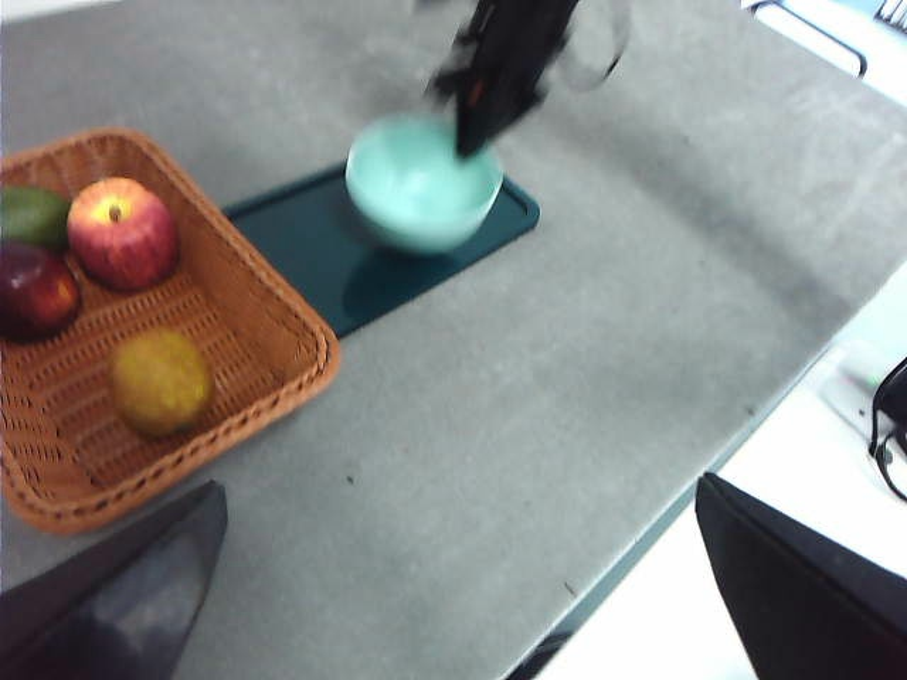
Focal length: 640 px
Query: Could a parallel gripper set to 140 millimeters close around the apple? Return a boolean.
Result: true
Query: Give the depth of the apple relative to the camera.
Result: about 429 millimeters
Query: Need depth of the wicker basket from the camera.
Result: about 433 millimeters
